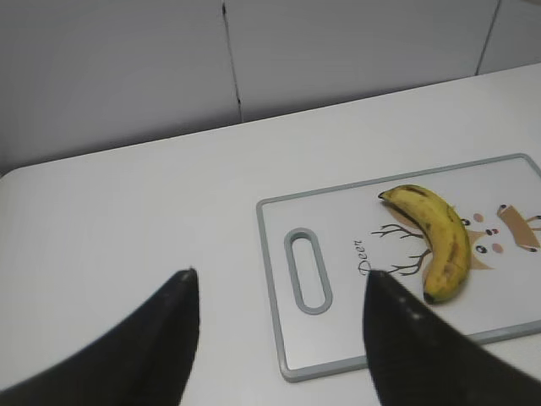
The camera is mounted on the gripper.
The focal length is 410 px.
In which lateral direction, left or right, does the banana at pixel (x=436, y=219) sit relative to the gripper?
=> right
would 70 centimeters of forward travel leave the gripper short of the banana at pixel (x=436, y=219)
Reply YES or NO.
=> NO
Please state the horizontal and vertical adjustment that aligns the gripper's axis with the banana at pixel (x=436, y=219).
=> right 17.3 centimeters / down 11.4 centimeters
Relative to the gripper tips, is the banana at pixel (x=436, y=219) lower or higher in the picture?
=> higher
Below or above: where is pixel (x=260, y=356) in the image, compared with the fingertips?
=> below
